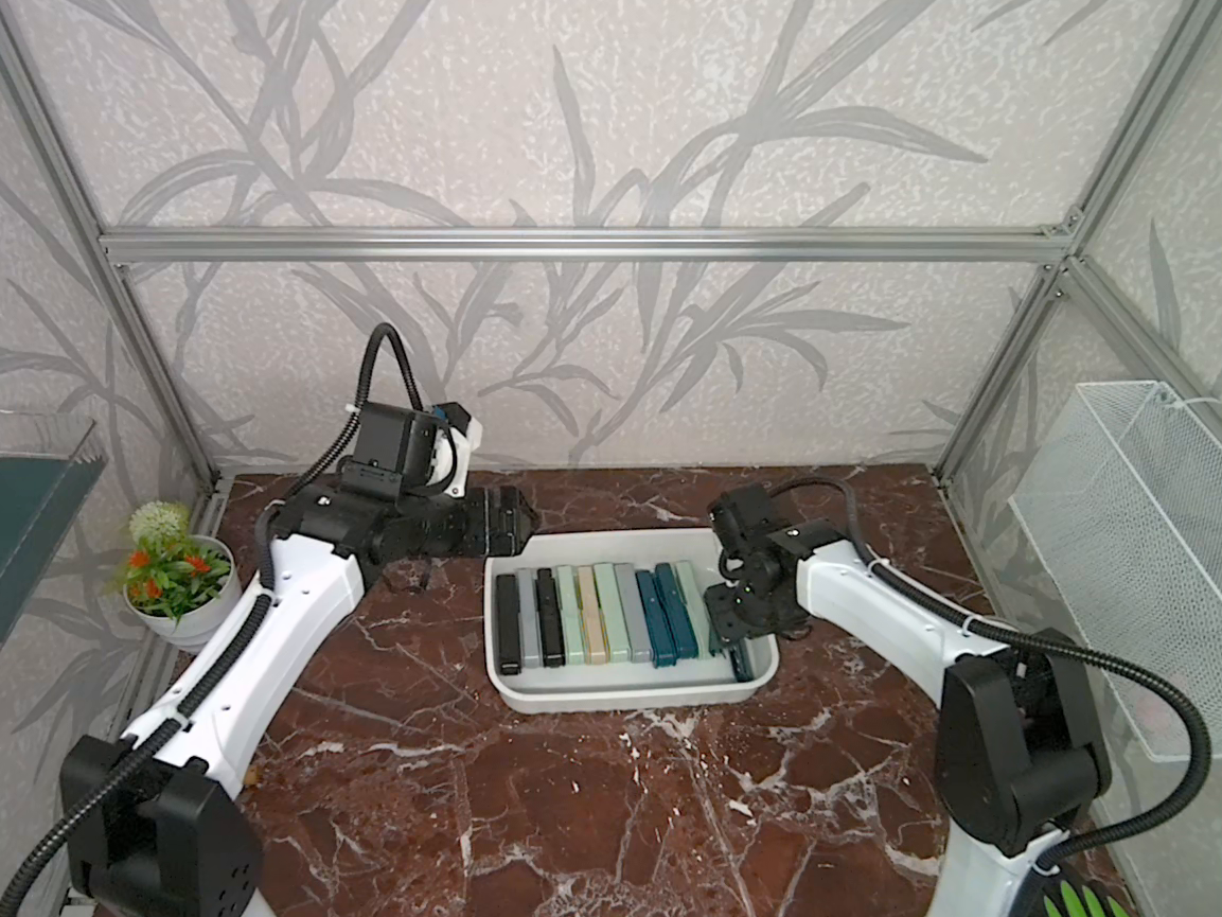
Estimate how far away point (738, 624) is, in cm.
86.2
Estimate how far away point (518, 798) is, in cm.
90.0
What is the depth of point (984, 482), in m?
1.198
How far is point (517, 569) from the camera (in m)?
1.072
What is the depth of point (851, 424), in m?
1.220
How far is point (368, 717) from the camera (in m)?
0.965
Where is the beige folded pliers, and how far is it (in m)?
(596, 647), 0.991 m
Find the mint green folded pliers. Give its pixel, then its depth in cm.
(572, 636), 99.9 cm
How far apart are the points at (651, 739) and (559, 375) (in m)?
0.533
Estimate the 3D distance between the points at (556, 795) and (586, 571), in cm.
30.2
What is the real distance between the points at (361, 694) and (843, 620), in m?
0.604
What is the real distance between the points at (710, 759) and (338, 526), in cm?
57.1
